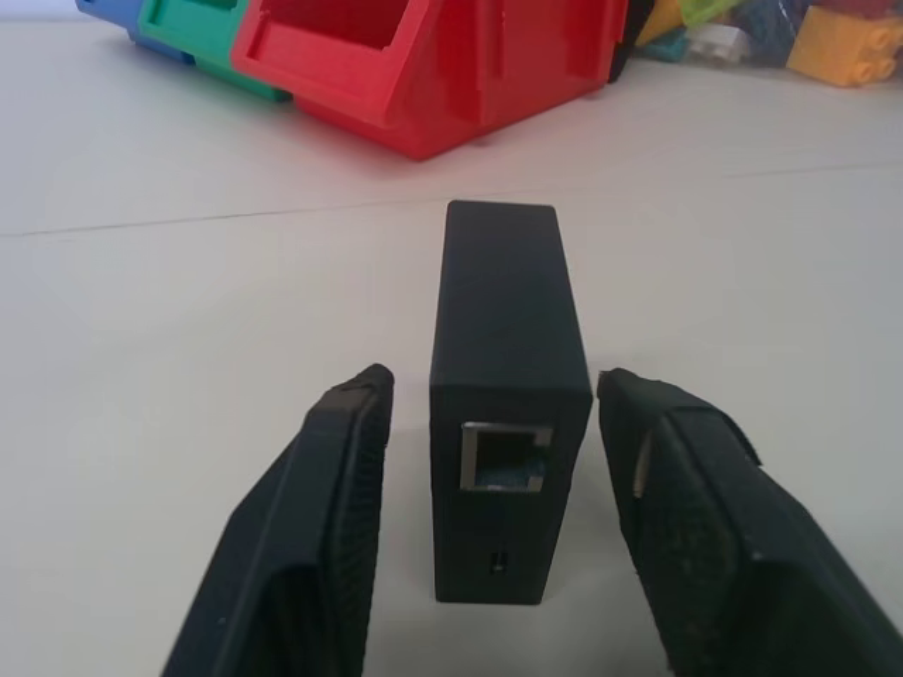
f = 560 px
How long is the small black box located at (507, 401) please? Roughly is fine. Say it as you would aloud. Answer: eight centimetres
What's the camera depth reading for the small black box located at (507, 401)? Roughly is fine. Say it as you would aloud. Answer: eight centimetres
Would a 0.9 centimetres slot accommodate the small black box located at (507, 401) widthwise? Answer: no
